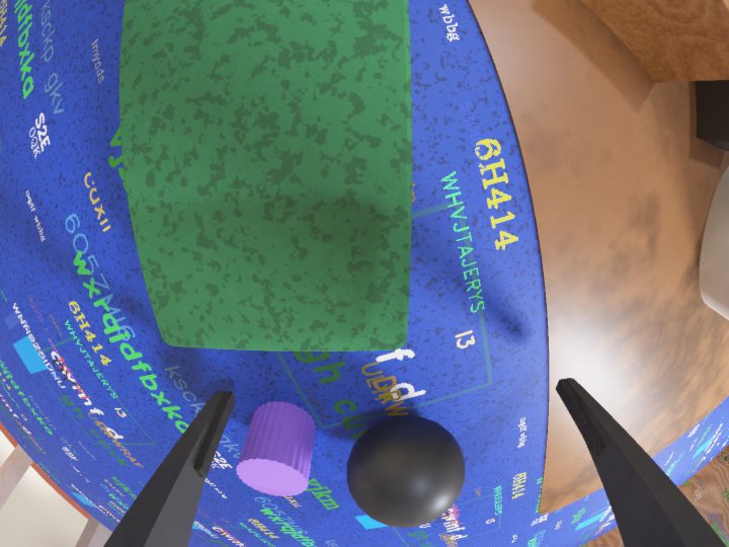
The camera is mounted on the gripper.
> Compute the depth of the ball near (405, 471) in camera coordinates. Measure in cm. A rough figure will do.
The ball near (405, 471) sits about 8 centimeters away.
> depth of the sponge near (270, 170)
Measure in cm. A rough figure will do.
Roughly 5 centimeters from the viewpoint.
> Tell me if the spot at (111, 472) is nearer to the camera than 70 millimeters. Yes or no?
No.
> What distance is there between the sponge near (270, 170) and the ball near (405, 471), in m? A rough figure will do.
Roughly 0.08 meters in a straight line.
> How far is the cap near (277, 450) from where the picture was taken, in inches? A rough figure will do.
Maybe 3 inches.
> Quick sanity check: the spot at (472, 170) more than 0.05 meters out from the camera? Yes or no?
Yes.
